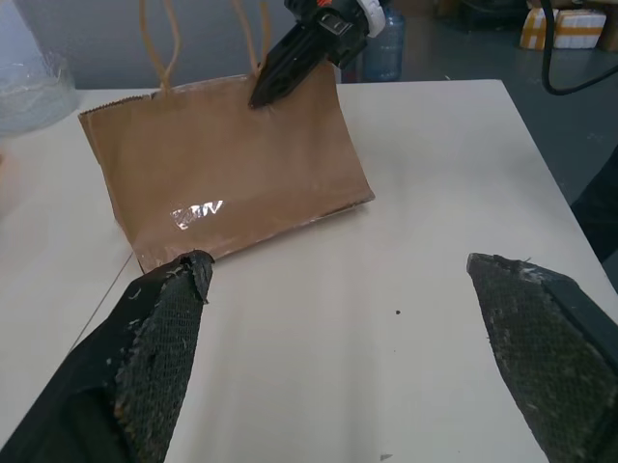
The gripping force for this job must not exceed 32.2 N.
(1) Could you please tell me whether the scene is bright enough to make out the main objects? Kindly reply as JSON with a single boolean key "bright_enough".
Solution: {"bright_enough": true}
(2) Of the bag near x=223, y=174 and pixel x=209, y=403, which one is farther from the camera?
Solution: the bag near x=223, y=174
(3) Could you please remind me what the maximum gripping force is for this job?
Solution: The maximum gripping force is 32.2 N.
(4) Camera distance of pixel x=358, y=294 in meters?
Solution: roughly 0.284 metres
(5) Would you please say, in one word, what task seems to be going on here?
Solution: Grasping
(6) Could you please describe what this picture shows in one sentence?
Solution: A dark robotic gripper is at the top edge of a brown paper bag with handles on a white table, with another gripper's dark fingers in the foreground.
